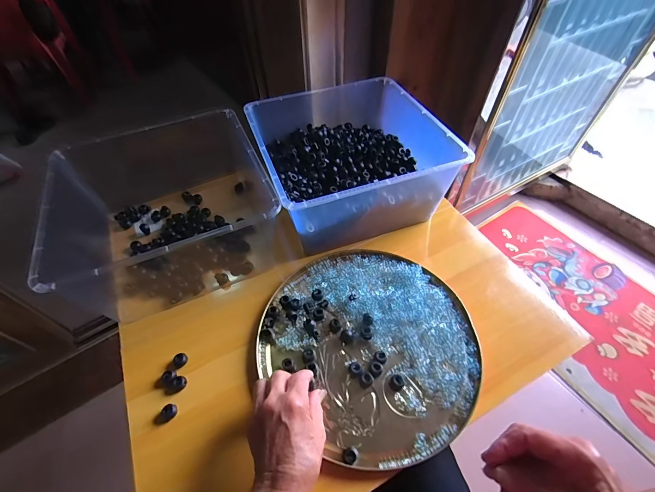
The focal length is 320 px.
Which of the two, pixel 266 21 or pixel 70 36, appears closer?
pixel 266 21

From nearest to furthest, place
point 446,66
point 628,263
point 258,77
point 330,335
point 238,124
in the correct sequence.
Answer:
point 330,335 < point 238,124 < point 446,66 < point 258,77 < point 628,263

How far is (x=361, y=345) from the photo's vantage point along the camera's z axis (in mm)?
446

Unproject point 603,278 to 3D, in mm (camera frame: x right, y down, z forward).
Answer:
(936, 110, 1092)

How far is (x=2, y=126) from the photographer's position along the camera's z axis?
153.3 centimetres

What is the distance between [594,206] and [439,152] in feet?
3.520

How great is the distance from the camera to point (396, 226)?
0.577m

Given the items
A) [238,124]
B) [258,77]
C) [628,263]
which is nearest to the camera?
[238,124]

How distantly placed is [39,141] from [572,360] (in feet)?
8.058

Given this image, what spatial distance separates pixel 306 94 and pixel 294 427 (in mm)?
587

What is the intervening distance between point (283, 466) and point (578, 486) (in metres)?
0.242

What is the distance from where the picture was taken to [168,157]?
86.7 centimetres

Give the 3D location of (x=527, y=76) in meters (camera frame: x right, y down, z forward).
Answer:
(0.466, -0.396, 0.752)

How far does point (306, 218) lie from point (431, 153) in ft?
0.864

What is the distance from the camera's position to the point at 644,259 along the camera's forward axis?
3.753 ft

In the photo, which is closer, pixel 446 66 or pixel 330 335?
pixel 330 335

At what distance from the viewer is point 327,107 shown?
2.304 ft

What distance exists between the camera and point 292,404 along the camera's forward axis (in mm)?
319

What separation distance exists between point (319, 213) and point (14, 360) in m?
0.955

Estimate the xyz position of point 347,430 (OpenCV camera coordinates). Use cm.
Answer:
(2.4, 22.0, 38.5)

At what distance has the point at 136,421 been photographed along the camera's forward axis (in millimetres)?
397

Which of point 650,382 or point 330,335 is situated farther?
point 650,382

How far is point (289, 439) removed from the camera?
0.305 metres
